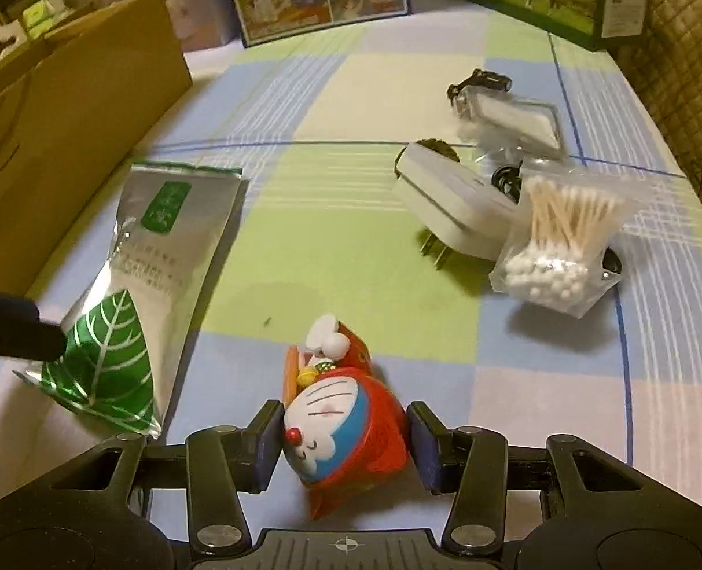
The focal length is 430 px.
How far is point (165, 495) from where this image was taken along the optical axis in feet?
0.507

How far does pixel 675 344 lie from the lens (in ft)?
0.560

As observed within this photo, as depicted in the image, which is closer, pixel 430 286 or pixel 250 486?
pixel 250 486

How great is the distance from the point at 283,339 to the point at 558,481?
158mm

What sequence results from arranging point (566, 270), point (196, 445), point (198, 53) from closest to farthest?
point (196, 445), point (566, 270), point (198, 53)

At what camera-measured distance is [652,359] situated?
6.63 inches

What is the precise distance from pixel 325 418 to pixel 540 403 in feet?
0.344

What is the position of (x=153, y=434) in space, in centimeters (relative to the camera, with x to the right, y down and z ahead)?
(-9.2, 6.9, 17.8)

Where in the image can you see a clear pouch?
(509, 116)

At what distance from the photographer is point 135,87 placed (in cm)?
34.9

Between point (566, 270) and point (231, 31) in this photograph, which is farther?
point (231, 31)

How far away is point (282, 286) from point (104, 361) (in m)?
0.101

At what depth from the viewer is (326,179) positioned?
0.284 meters

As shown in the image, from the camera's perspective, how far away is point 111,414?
17.4 cm

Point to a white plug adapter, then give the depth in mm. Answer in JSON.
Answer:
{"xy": [457, 202], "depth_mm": 176}

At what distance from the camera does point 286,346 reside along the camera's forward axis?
0.205 metres

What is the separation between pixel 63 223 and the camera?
29.6 cm

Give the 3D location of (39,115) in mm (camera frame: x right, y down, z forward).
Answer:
(-235, -133, 247)

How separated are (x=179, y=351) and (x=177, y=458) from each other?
13.0 centimetres
